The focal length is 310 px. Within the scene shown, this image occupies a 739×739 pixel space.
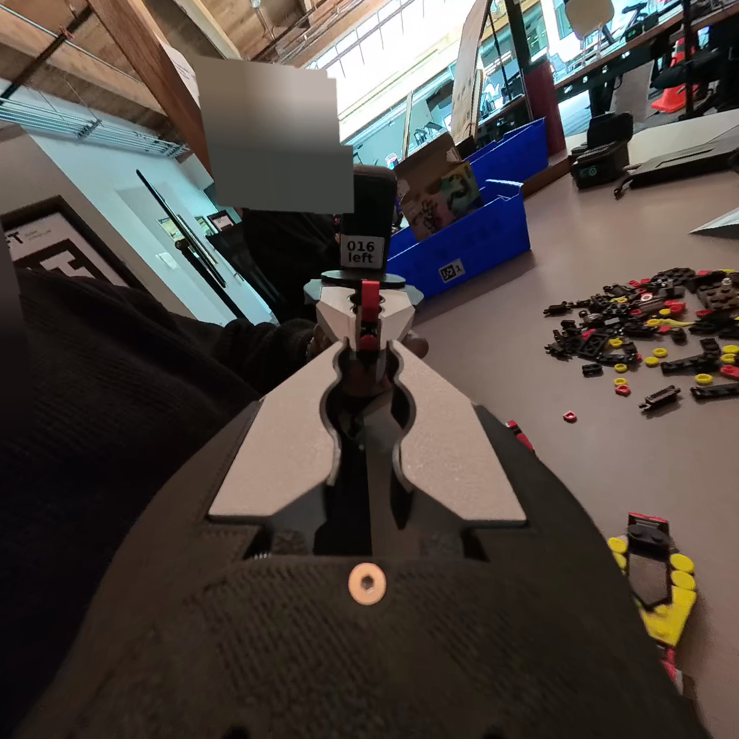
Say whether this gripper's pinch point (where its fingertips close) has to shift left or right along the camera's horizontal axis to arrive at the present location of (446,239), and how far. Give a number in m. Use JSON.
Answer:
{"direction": "right", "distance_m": 0.129}

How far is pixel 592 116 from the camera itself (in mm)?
2576

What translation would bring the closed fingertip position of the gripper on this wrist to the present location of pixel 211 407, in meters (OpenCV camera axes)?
(-0.161, 0.053, 0.164)

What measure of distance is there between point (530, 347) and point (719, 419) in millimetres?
158

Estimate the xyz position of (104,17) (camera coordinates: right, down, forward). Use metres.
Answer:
(-1.193, -1.588, 1.397)

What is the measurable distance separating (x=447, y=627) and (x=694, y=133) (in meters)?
0.874

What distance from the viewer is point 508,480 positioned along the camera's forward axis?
0.071 metres

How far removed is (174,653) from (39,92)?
217.71 inches

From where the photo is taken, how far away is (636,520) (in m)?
0.166

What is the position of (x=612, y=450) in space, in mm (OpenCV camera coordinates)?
(167, 56, 213)

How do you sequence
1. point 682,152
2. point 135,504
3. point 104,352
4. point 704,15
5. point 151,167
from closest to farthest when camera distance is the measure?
1. point 135,504
2. point 104,352
3. point 682,152
4. point 704,15
5. point 151,167

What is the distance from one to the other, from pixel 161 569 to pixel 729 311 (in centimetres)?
38.0

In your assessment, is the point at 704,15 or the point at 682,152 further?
the point at 704,15

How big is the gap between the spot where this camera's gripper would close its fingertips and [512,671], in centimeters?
12.5

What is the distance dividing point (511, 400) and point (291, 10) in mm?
7004

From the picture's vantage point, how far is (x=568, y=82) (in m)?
2.251

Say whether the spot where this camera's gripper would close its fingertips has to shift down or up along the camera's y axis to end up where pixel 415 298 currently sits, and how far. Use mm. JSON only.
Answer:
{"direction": "up", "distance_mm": 38}

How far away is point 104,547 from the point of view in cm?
20.0

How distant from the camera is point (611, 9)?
182.3 centimetres

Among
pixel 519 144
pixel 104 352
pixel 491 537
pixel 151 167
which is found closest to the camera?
pixel 491 537

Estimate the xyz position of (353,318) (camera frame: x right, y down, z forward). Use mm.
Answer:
(-9, -28, 170)

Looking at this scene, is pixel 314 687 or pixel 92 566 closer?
pixel 314 687

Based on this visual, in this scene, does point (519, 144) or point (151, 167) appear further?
point (151, 167)

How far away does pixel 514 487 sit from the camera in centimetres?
6.9

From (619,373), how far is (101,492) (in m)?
0.405

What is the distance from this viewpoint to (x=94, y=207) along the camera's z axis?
10.883 ft

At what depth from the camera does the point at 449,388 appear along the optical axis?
3.96 inches
